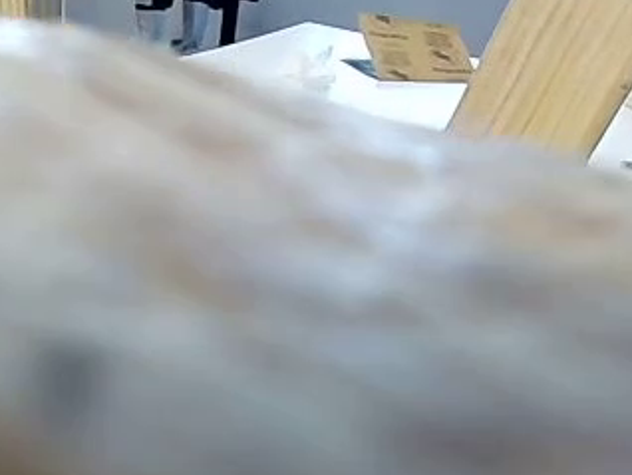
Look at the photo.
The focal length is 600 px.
| the spot at pixel (189, 181) distance to camera | 8.7 centimetres |
| range to the spot at pixel (229, 422) | 5.6 centimetres |
| lens-to-spot at pixel (370, 175) distance | 10.0 centimetres |
| the spot at pixel (74, 239) distance from viewpoint | 7.0 centimetres |
